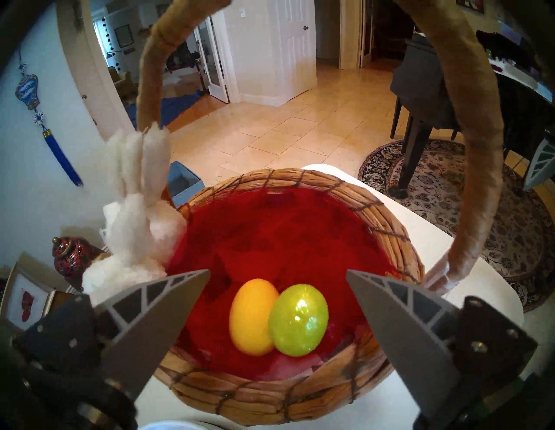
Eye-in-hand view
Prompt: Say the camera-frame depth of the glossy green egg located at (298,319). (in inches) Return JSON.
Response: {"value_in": 4.4}

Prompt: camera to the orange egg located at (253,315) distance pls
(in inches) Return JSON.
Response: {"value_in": 5.3}

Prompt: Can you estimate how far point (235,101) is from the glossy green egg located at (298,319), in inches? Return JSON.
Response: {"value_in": 140.4}

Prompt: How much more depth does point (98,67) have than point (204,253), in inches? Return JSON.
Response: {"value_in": 54.3}

